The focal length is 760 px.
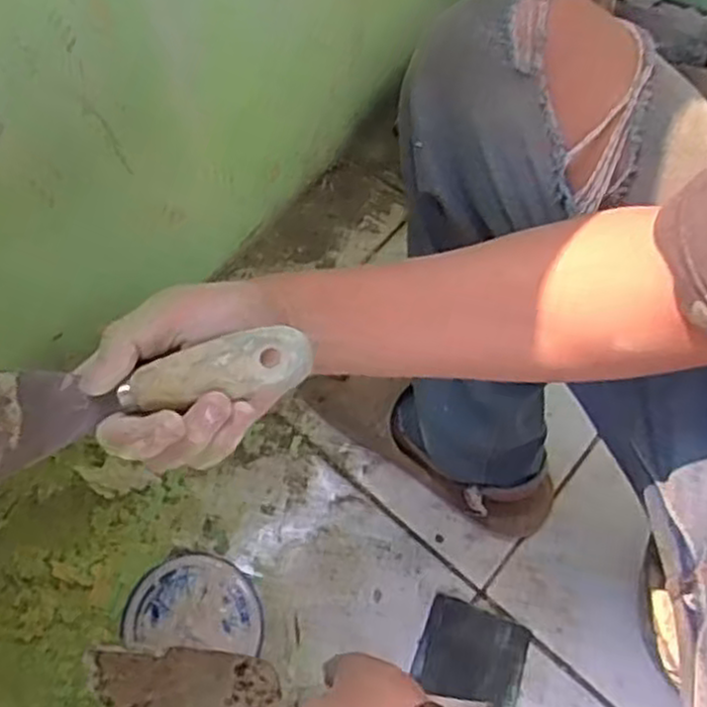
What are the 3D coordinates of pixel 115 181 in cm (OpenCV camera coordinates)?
(-20.0, -14.5, 60.6)

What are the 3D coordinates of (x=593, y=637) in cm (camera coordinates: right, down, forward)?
(20.4, 24.1, 70.6)

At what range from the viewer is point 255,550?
71.6 centimetres

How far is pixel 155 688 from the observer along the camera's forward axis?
0.553 meters

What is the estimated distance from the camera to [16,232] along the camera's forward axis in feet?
1.796

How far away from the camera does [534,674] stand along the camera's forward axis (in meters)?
0.692

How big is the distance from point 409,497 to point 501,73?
443 millimetres

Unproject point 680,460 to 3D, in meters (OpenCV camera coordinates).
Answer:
(0.185, 0.059, 0.461)

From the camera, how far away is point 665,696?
69.3 centimetres

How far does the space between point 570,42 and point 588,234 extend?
12.1 cm

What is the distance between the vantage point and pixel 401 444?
0.708 m

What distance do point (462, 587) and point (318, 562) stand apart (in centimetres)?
13.1

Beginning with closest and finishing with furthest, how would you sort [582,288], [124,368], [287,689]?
[124,368]
[582,288]
[287,689]

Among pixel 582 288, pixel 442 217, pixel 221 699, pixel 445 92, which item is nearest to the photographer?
pixel 582 288

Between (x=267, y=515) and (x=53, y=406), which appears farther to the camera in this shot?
(x=267, y=515)

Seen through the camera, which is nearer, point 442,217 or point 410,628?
point 442,217

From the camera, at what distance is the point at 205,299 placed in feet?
1.155

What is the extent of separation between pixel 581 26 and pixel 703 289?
17.4 centimetres

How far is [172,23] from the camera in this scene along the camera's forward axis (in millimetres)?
560

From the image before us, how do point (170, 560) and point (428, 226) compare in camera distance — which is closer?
point (428, 226)

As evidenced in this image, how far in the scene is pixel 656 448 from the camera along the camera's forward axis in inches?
18.39

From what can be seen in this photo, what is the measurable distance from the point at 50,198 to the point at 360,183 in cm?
41.1

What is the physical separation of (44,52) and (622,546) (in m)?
0.645
